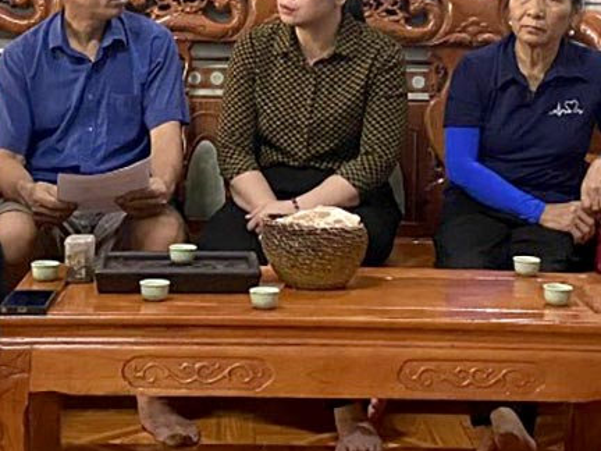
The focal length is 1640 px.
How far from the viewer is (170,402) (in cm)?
403

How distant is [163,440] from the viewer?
3.83 m

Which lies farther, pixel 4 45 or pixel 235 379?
pixel 4 45

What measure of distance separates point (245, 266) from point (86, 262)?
0.34m

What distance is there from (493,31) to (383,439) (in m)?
1.16

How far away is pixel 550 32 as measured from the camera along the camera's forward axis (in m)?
3.91

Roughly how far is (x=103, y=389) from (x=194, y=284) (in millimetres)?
326

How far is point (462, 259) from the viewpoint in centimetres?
381

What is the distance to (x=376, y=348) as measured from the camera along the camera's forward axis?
2.92 meters

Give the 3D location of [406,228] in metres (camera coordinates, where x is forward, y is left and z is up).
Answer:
(4.37, -0.28, -0.01)

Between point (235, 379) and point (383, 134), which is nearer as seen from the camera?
point (235, 379)

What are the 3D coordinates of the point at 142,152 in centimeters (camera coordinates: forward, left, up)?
(406, 39, 18)

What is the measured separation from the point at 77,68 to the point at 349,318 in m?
1.39

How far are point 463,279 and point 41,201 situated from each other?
1065mm

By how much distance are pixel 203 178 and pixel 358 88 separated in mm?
640

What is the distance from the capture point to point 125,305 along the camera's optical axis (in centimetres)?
301

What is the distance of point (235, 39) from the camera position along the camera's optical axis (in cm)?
434

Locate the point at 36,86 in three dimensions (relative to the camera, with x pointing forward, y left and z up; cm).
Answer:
(403, 65, 34)

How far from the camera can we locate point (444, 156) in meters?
4.11

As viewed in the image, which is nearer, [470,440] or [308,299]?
[308,299]

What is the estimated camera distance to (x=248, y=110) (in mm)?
4073
